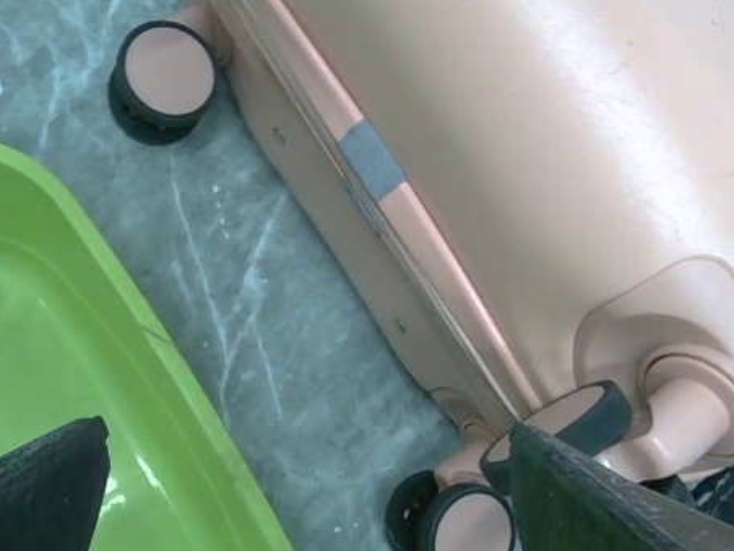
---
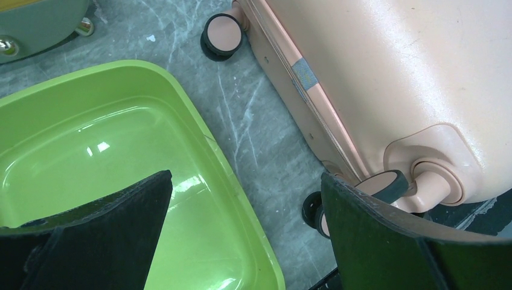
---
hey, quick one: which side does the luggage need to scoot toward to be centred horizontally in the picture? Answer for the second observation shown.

Left.

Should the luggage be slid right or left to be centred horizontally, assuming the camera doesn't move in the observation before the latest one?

Left.

